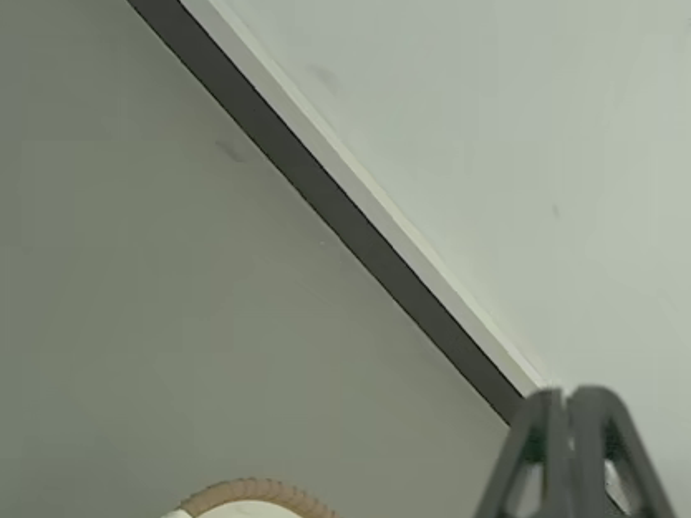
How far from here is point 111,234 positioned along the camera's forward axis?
0.646 metres

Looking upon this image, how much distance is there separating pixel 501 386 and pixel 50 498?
0.451 m

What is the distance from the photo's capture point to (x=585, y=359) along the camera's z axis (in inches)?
30.70

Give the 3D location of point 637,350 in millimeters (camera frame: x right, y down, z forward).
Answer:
(281, 86, 749)

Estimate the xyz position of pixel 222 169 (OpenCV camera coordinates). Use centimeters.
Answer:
(-9.9, -7.5, 75.0)

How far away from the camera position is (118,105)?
705 mm

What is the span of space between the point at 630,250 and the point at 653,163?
0.088 meters

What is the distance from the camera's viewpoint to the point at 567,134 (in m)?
0.665

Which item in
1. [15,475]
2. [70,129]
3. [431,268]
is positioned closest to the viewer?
[15,475]

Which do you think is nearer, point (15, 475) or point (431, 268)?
point (15, 475)

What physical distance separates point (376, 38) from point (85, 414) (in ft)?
1.181

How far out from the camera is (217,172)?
746 mm

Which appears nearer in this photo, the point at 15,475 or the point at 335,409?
the point at 15,475

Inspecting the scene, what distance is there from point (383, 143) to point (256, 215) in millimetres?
128

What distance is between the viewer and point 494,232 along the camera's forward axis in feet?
2.440

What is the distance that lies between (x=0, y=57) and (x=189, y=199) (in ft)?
0.516

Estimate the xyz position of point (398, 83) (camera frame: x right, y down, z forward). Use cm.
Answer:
(4.7, -14.6, 70.2)

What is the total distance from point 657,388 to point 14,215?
0.565m

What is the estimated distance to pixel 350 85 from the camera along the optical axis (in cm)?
72.2

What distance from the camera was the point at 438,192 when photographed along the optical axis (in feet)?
2.440

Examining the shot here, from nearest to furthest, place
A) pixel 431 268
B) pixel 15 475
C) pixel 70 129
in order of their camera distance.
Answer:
pixel 15 475 < pixel 70 129 < pixel 431 268

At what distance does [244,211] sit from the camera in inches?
29.27
